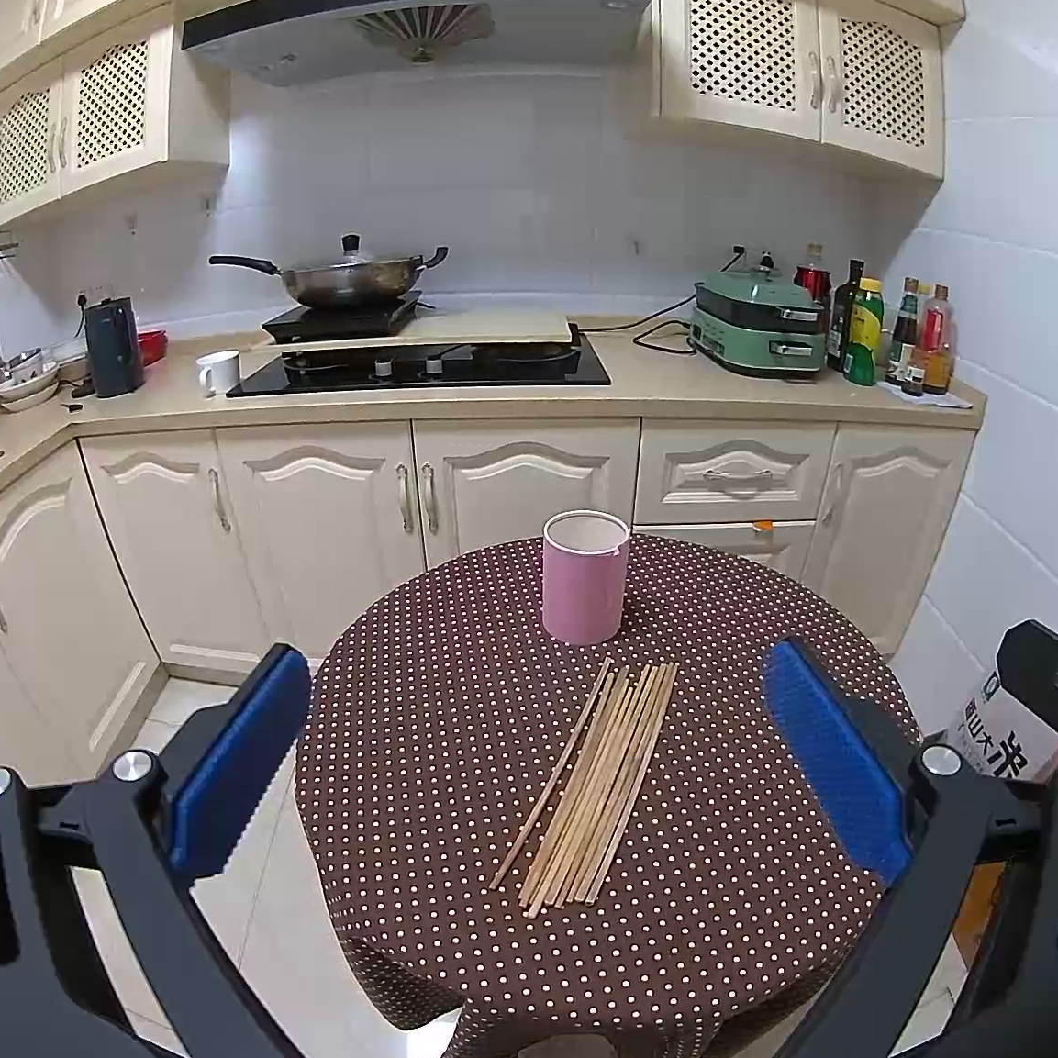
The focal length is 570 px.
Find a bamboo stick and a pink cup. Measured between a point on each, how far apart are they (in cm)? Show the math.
Bamboo stick: at (592, 696), depth ≈ 46.8 cm
Pink cup: at (582, 571), depth ≈ 50.0 cm
Offset in the image plane ≈ 10.7 cm
Depth offset = 50.0 - 46.8 = 3.2 cm
Distance = √(offset in the image plane² + depth offset²) = √(10.7² + 3.2²) = 11.2 cm
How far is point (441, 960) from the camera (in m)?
0.254
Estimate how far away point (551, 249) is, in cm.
136.5
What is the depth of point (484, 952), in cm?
26.0
